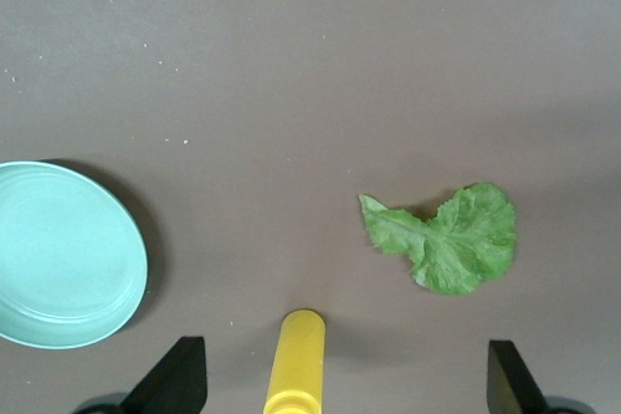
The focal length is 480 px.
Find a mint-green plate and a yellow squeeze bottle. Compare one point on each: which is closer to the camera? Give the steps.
Mint-green plate: pixel (63, 249), depth ≈ 48.7 cm
Yellow squeeze bottle: pixel (293, 407), depth ≈ 38.5 cm
Compare the depths: 38.5 < 48.7
Answer: yellow squeeze bottle
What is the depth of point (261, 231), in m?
0.497
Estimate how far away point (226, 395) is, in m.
0.547
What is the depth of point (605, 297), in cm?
53.3
